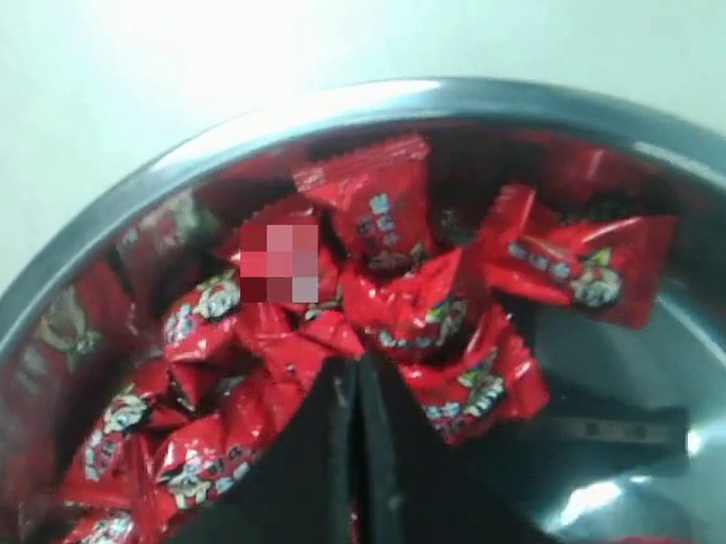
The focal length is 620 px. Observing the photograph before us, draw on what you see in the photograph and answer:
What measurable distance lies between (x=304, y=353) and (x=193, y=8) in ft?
0.326

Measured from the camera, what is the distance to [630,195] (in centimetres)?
12.5

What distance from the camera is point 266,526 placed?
0.217 feet

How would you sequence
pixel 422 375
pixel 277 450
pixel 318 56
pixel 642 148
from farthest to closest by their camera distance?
pixel 318 56 > pixel 422 375 > pixel 642 148 > pixel 277 450

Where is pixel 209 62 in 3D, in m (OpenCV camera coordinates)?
(-0.042, -0.057, 0.168)

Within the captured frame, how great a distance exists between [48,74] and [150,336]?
8.2 centimetres

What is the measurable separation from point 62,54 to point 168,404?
0.340 feet

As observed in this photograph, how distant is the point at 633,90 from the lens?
150mm

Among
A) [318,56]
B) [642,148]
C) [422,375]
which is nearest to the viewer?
[642,148]

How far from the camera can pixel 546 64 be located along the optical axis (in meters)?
0.153

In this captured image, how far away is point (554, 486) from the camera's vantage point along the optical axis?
0.150 metres

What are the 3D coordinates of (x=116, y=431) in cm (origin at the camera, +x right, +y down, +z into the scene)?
(-5.8, 3.7, 15.0)

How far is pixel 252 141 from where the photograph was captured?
12.7 cm

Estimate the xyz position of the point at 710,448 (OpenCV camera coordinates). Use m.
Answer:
(0.077, 0.039, 0.144)

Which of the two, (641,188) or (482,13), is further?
(482,13)

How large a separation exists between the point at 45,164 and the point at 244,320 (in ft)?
0.266

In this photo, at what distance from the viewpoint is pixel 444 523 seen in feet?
0.223

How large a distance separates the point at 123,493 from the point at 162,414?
21 mm

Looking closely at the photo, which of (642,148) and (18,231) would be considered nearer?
(642,148)

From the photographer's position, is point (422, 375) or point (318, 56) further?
point (318, 56)

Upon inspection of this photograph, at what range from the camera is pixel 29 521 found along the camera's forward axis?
0.539 ft

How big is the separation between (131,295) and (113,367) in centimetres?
1.9

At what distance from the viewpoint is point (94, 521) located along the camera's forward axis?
0.513 ft
